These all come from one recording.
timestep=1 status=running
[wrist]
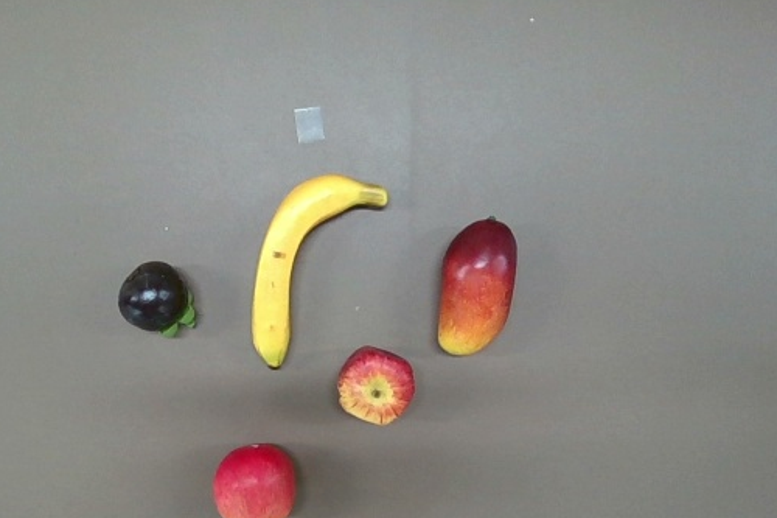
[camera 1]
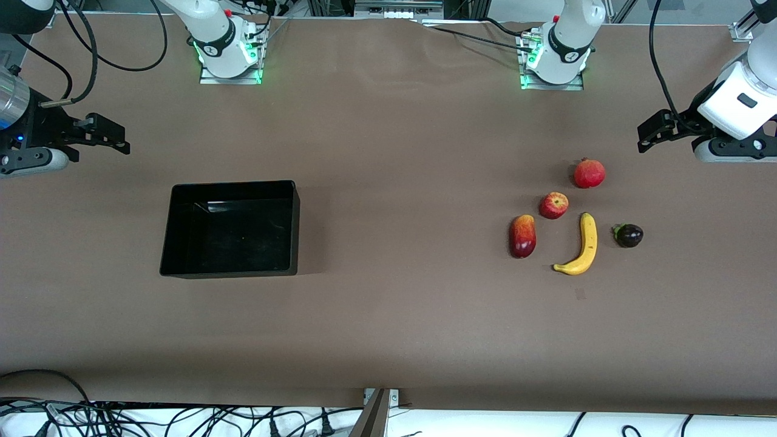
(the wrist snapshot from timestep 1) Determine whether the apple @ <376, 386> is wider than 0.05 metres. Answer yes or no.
Yes
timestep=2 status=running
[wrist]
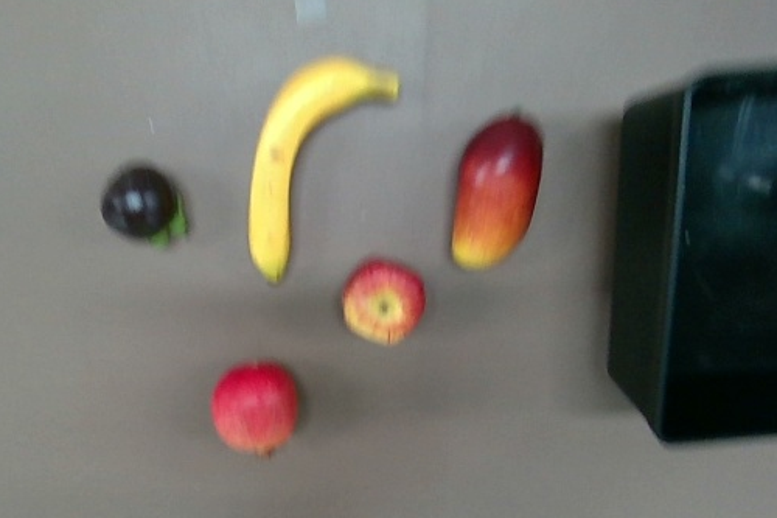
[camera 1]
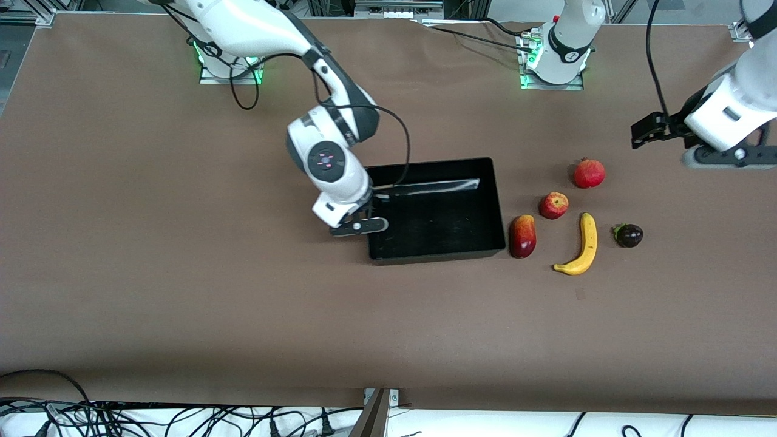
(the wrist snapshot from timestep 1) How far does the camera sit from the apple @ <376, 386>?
Around 0.518 metres
